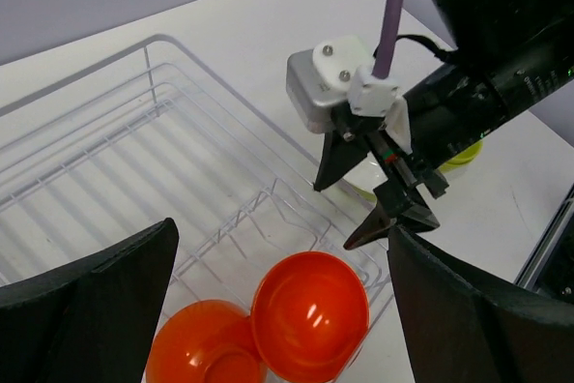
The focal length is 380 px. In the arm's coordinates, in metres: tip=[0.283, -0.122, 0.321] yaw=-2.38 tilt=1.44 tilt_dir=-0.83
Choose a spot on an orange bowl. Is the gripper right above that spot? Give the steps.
Orange bowl: at (309, 317)
Spot straight below the gripper: (234, 333)
Gap right in the image ~ 0.069 m
Gap up in the image ~ 0.020 m
Image right, in the arm's axes = (cos(yaw), sin(yaw)) = (cos(-2.38), sin(-2.38)) = (-0.724, -0.690)
Image up, in the arm's axes = (-sin(yaw), cos(yaw)) = (0.690, -0.724)
Move = gap right * image right + gap up * image up = 0.069 * (-0.724, -0.690) + 0.020 * (0.690, -0.724) = (-0.036, -0.062) m
Goal = tip + move = (0.283, -0.122) + (-0.036, -0.062) = (0.247, -0.184) m
Length of the move = sqrt((-0.036)**2 + (-0.062)**2) = 0.072 m
Lined up (within 0.02 m)? 0.072 >= 0.02, so no
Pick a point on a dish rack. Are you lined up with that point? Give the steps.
Dish rack: at (163, 141)
Spot straight below the gripper: (234, 333)
Gap right in the image ~ -0.115 m
Gap up in the image ~ 0.259 m
Image right, in the arm's axes = (cos(yaw), sin(yaw)) = (cos(-2.38), sin(-2.38)) = (-0.724, -0.690)
Image up, in the arm's axes = (-sin(yaw), cos(yaw)) = (0.690, -0.724)
Move = gap right * image right + gap up * image up = -0.115 * (-0.724, -0.690) + 0.259 * (0.690, -0.724) = (0.262, -0.108) m
Goal = tip + move = (0.283, -0.122) + (0.262, -0.108) = (0.545, -0.230) m
Length of the move = sqrt(0.262**2 + (-0.108)**2) = 0.283 m
Lined up (within 0.02 m)? 0.283 >= 0.02, so no
